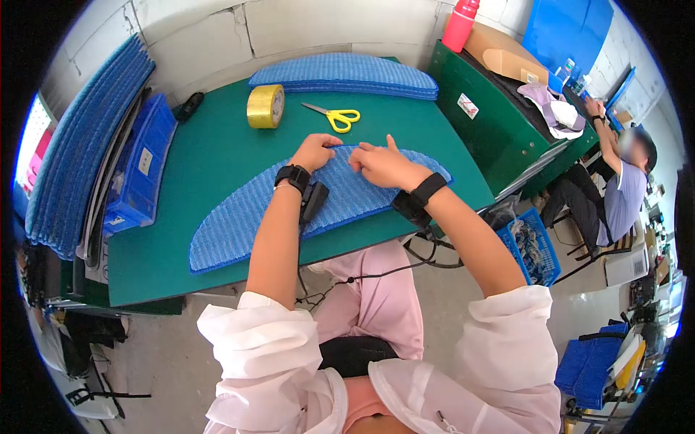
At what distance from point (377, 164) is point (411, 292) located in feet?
0.988

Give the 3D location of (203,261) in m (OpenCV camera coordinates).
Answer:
(-0.254, 0.071, 0.310)

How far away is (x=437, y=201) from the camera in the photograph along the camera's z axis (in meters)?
0.289

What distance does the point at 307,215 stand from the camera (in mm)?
345

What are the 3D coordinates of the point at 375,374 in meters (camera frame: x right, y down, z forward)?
(0.028, 0.201, 0.236)

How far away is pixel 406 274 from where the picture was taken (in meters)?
0.470

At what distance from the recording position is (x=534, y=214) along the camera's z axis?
3.497 ft

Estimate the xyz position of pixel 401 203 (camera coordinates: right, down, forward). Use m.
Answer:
(0.075, -0.024, 0.342)

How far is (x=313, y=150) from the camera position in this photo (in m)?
0.357

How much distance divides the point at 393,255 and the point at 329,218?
0.196m

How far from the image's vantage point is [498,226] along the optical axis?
108.6 cm

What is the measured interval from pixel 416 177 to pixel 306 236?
19.1cm

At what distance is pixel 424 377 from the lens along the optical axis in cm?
21.5

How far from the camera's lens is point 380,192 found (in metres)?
0.386

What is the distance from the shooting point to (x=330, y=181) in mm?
398
